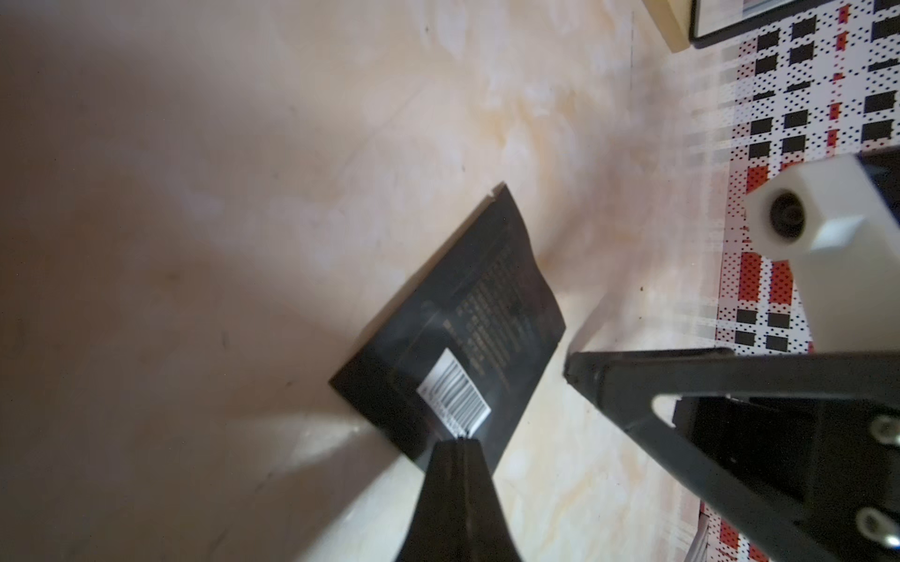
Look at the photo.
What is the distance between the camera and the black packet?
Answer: Maybe 11 centimeters.
